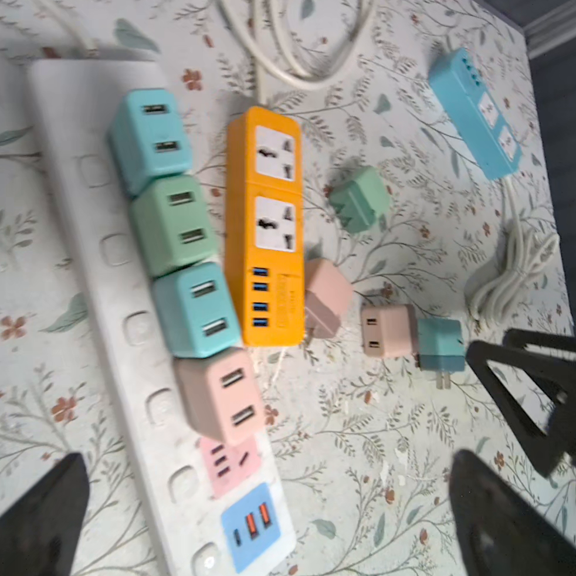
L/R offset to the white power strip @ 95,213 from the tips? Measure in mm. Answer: 91 mm to the left
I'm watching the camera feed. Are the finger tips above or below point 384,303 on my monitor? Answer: below
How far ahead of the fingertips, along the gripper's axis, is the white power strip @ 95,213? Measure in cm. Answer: 13.3 cm
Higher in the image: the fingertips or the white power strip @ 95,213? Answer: the white power strip @ 95,213
